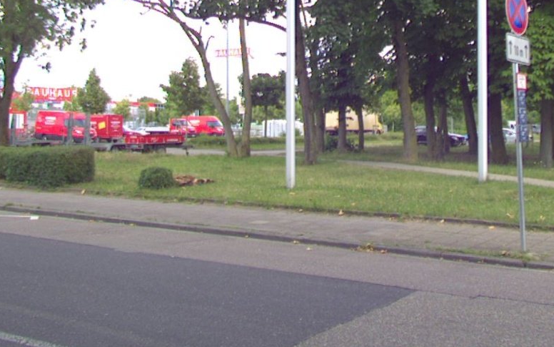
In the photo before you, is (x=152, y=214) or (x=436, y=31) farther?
(x=436, y=31)

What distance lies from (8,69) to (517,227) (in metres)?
25.7

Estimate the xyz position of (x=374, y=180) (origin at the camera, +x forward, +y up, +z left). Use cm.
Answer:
(1795, -16, -246)

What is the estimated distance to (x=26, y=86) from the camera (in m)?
58.1

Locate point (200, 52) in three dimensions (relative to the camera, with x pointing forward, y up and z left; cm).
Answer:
(2988, 496, 320)

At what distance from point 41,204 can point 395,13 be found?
1087 cm

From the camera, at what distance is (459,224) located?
10.8 meters

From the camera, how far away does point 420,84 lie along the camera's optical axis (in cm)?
2534

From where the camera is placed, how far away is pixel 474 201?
13.0 m

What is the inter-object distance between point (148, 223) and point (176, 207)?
2075 mm

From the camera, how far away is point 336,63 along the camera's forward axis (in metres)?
31.6

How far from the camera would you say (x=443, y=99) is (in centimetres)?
2553

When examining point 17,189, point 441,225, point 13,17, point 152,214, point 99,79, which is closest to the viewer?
point 441,225

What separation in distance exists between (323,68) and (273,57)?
3.67 meters

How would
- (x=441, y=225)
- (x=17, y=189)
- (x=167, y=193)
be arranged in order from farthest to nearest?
(x=17, y=189)
(x=167, y=193)
(x=441, y=225)

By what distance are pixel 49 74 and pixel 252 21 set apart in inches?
581

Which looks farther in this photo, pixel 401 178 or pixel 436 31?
pixel 436 31

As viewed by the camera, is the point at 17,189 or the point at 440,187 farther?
the point at 17,189

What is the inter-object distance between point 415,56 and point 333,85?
7.45 m

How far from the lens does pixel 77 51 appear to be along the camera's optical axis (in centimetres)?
3307

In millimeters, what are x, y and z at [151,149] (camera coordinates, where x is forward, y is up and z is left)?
(34311, 1142, 5983)

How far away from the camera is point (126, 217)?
41.7 feet

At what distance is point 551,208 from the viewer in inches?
463
